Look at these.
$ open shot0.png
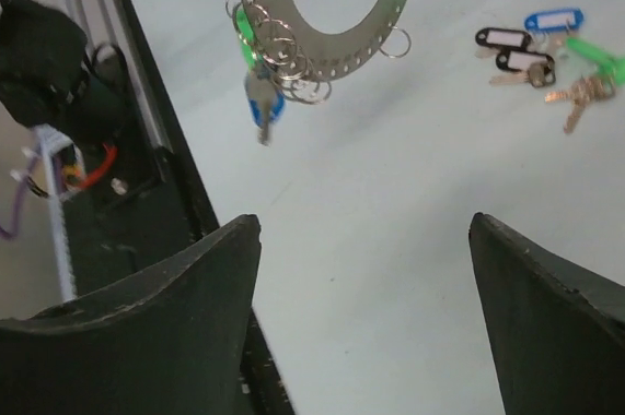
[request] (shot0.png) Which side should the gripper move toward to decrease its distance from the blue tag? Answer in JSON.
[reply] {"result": "right"}
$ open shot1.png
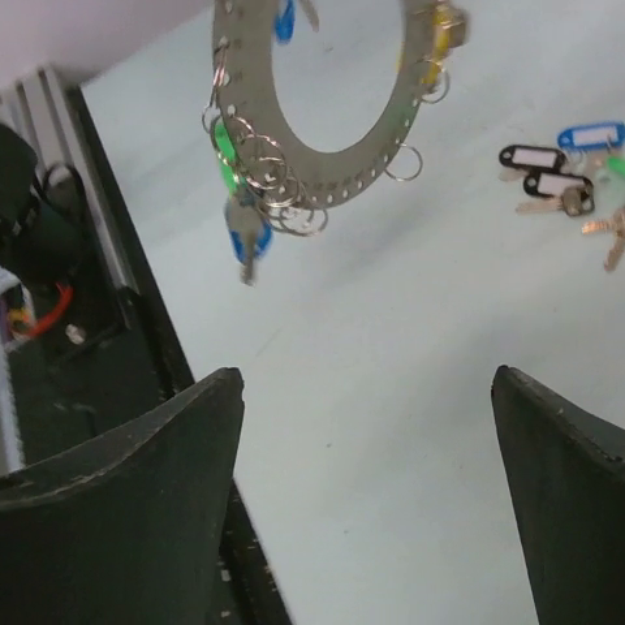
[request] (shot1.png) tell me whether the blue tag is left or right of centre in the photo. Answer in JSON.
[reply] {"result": "right"}
